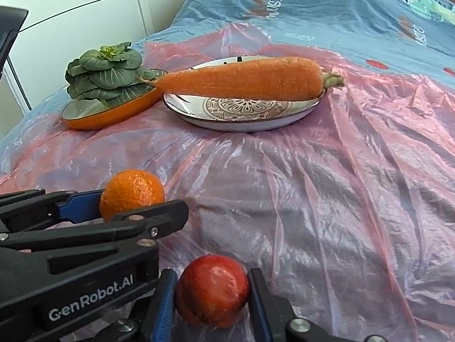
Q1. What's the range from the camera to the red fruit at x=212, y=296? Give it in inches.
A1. 3.8 in.

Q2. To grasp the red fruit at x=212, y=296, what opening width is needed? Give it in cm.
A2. 3.1 cm.

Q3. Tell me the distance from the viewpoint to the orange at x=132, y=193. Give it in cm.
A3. 13.9 cm.

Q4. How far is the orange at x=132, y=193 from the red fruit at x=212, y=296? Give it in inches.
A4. 2.9 in.

